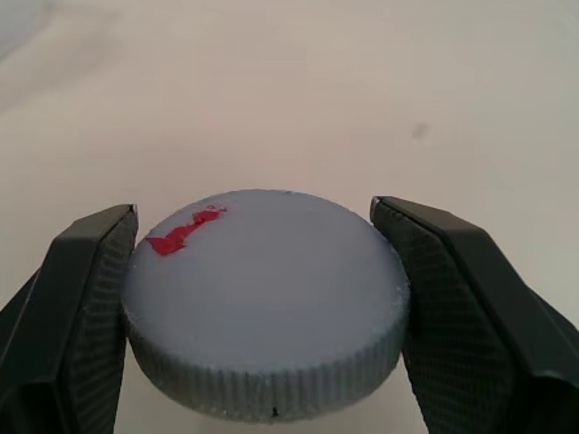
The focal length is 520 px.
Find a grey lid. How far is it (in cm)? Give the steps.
Location: (262, 294)
Endpoints: (123, 306), (407, 306)
Span in pixels = 407 - 123 = 284 px
Actual span ≈ 4.3 cm
Depth = focal length * actual span / span in pixels = 520 * 4.3 / 284 = 7.9 cm
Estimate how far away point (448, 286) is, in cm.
7.0
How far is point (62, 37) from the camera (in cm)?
24.7
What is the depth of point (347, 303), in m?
0.075
